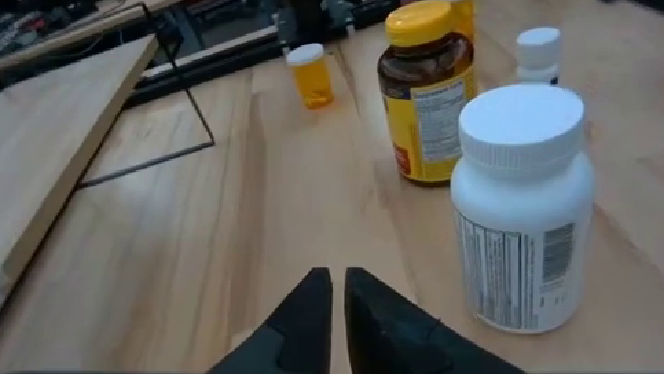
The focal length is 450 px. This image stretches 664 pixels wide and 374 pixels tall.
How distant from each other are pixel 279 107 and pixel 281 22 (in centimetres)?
22.9

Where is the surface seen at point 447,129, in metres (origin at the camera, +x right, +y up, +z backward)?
(0.088, 0.043, -0.351)

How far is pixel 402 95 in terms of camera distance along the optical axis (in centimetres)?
34.1

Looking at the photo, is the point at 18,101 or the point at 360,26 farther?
the point at 360,26

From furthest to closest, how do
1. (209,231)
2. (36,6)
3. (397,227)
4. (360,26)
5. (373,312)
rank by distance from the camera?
(36,6) > (360,26) > (209,231) > (397,227) > (373,312)

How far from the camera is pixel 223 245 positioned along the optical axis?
0.406 metres

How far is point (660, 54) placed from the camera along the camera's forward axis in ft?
1.484

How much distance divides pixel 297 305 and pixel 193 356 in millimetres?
274

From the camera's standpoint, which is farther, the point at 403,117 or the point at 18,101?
the point at 18,101

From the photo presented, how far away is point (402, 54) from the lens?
33.5 centimetres

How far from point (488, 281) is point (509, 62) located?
35.5 cm

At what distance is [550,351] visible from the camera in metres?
0.254

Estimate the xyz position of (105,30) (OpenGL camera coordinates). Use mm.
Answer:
(-1064, 731, -2057)

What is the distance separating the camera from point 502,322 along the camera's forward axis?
265mm

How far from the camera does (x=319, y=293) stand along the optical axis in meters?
0.087

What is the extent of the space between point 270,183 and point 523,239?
29.4 cm

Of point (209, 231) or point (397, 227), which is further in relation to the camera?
point (209, 231)

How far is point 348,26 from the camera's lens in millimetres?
738

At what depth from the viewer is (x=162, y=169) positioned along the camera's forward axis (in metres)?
0.564

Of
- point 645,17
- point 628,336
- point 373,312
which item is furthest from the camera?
point 645,17

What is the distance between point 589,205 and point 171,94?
0.713 meters

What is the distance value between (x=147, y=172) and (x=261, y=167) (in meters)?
0.180

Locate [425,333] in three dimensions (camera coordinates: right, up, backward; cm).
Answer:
(1.5, -2.3, -7.0)
